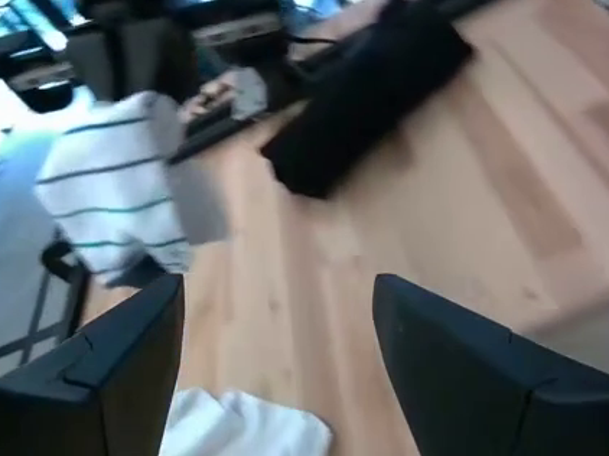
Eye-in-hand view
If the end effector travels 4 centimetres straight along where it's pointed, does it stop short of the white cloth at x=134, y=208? Yes.
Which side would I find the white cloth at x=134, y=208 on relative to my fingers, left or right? Left.
